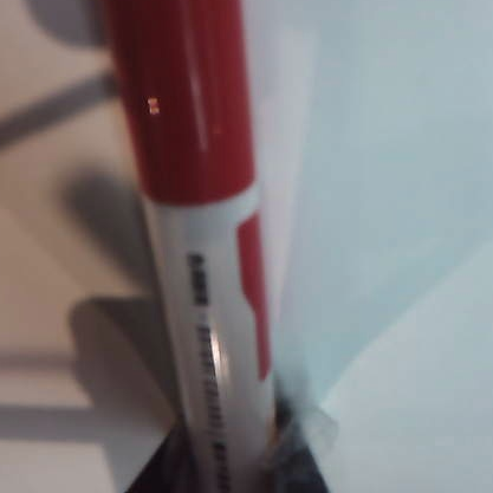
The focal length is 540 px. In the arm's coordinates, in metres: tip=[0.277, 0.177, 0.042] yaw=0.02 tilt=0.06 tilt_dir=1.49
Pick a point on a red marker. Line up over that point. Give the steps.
Red marker: pixel (183, 103)
Going straight down, the gripper lands at: (240, 416)
Error right in the picture ≈ -0.005 m
Error up in the picture ≈ 0.057 m
Picture right, in the arm's axes = (cos(yaw), sin(yaw)) = (cos(0.02), sin(0.02)) = (1.000, 0.020)
Picture up, in the arm's axes = (-sin(yaw), cos(yaw)) = (-0.020, 1.000)
Move = error right × picture right + error up × picture up = -0.005 × (1.000, 0.020) + 0.057 × (-0.020, 1.000) = (-0.006, 0.057) m
Goal = tip + move = (0.277, 0.177) + (-0.006, 0.057) = (0.271, 0.234) m
Distance to move = √((-0.006)² + 0.057²) = 0.057 m
Lined up before the move (within 0.02 m)? 0.057 ≥ 0.02, so no
